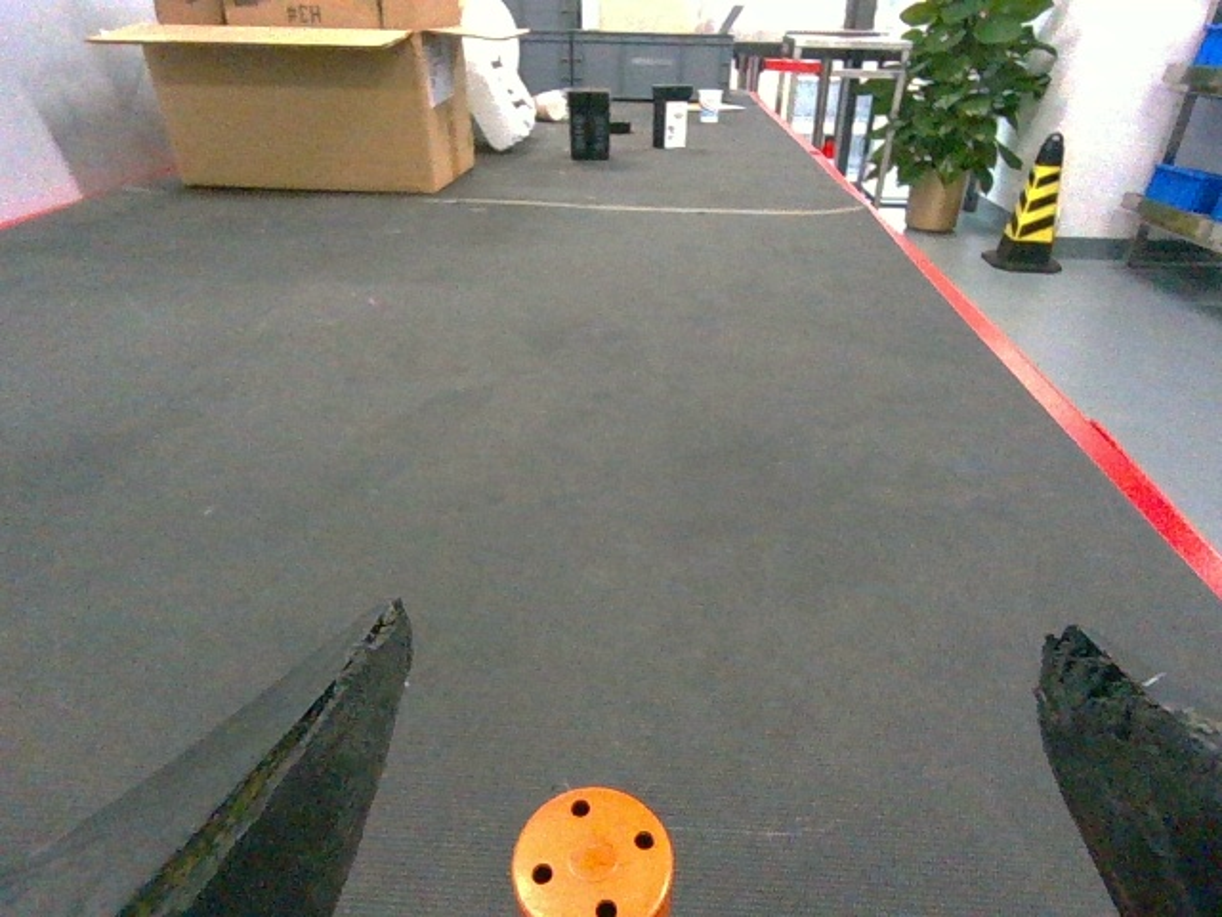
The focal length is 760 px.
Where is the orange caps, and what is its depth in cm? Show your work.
Location: (592, 854)
Endpoints: (512, 851), (673, 851)
Apparent size = 673 − 512 = 161 px
True size ≈ 4.7 cm
Depth = focal length × true size / apparent size = 760 × 4.7 / 161 = 22.2 cm
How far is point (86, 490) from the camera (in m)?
0.518
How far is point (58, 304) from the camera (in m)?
0.845
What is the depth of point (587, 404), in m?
0.650
